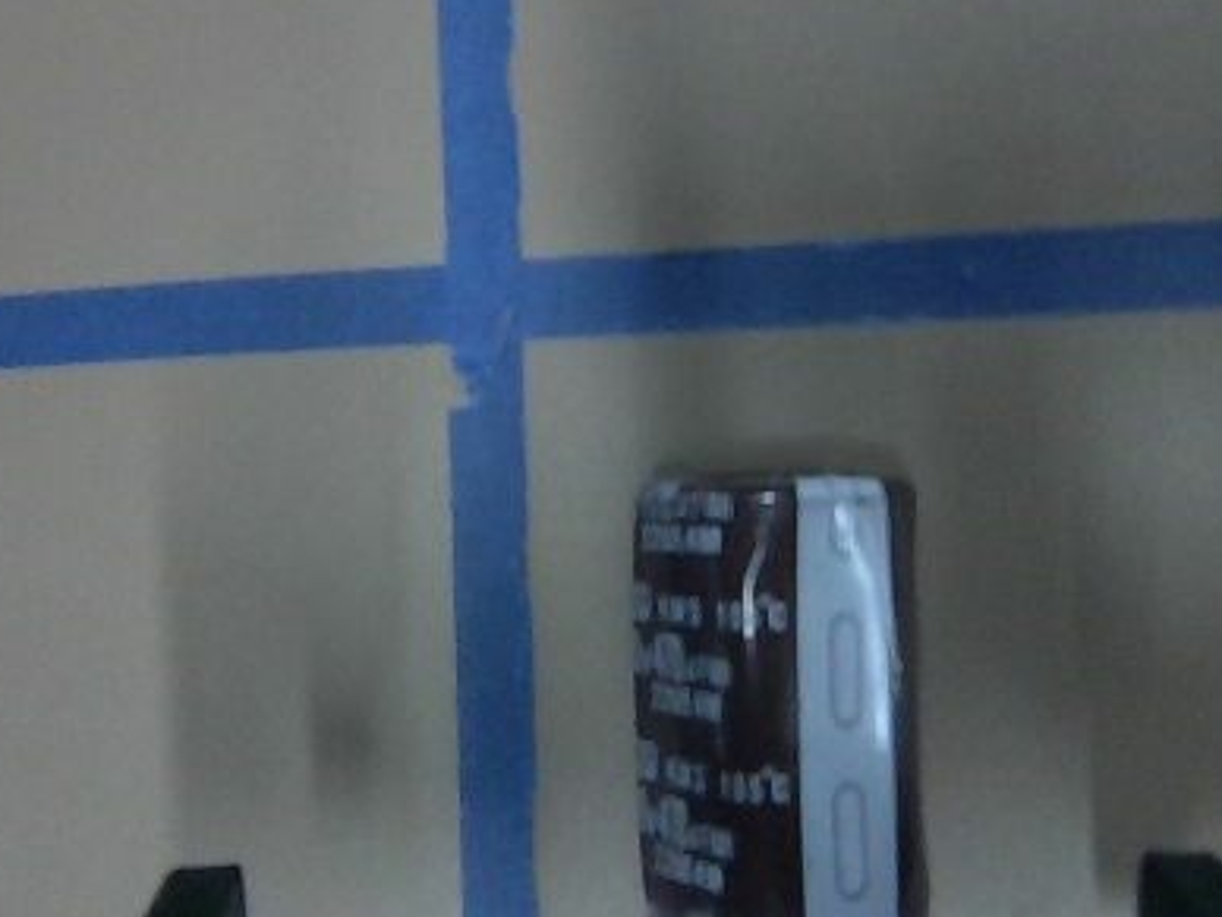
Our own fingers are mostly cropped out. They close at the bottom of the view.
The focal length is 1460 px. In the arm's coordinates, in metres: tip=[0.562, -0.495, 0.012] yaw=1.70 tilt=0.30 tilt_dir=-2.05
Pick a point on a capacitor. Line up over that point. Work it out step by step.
Capacitor: pixel (782, 742)
Where the gripper would land: (678, 894)
Offset right in the image ≈ 0.014 m
Offset up in the image ≈ 0.021 m
Image right, in the arm's axes = (cos(yaw), sin(yaw)) = (cos(1.70), sin(1.70)) = (-0.129, 0.992)
Image up, in the arm's axes = (-sin(yaw), cos(yaw)) = (-0.992, -0.129)
Move = offset right * image right + offset up * image up = 0.014 * (-0.129, 0.992) + 0.021 * (-0.992, -0.129) = (-0.023, 0.011) m
Target = tip + move = (0.562, -0.495) + (-0.023, 0.011) = (0.539, -0.484) m
Distance to move = sqrt((-0.023)^2 + 0.011^2) = 0.025 m
Lined up before the move (within 0.02 m)? 0.025 >= 0.02, so no
